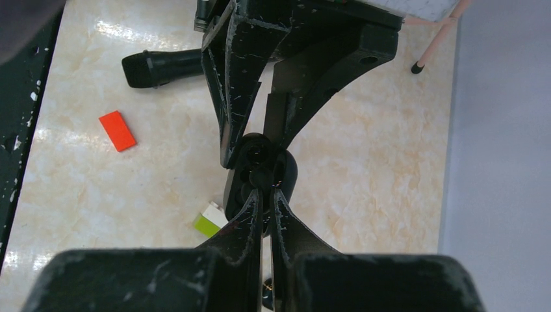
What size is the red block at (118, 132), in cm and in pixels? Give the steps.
Actual size ≈ 5.0 cm
Opposite edges: (108, 114), (127, 147)
Size in the image = √((127 - 108)² + (147 - 114)²) = 38 px
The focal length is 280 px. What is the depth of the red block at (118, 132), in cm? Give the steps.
Depth = focal length · actual size / size in the image = 280 · 5.0 / 38 = 36.8 cm
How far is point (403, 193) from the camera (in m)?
0.548
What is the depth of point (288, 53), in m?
0.170
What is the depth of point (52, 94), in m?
0.358
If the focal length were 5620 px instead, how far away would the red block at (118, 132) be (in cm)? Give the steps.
Depth = focal length · actual size / size in the image = 5620 · 5.0 / 38 = 739.5 cm
